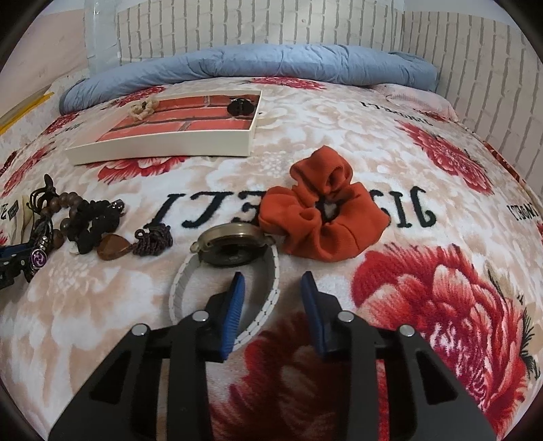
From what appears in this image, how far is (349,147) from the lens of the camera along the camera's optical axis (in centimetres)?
26.1

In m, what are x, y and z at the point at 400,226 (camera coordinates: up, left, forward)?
(-0.004, -0.116, 0.164)

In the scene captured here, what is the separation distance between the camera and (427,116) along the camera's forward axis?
22.10 inches

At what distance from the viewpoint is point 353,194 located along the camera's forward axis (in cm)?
14.5

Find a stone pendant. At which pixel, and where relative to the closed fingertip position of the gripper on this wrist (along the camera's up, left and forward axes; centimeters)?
(136,243), offset (2.1, 10.5, 0.6)

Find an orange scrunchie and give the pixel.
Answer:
(322, 217)

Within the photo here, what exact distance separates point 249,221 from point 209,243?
55 millimetres

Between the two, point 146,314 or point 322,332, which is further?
point 146,314

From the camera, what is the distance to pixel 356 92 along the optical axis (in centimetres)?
61.4

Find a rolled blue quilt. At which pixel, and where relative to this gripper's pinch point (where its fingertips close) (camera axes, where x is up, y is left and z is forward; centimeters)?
(255, 64), offset (66.0, 6.9, 52.4)

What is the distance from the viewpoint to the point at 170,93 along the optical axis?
20.39 inches

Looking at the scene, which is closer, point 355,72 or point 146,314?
point 146,314

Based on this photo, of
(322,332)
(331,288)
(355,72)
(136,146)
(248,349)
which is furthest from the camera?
(355,72)

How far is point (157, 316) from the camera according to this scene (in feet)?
0.333

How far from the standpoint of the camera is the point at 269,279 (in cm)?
11.9

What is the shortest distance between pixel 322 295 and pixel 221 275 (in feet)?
0.215

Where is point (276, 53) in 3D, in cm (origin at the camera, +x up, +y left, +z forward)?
(69.8, -1.9, 65.2)

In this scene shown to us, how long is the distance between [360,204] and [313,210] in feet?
0.106

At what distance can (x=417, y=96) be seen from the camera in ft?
1.943

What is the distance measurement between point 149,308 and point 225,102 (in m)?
0.423

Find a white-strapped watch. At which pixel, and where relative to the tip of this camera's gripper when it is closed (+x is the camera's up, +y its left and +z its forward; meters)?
(231, 244), offset (0.024, 0.025, -0.011)
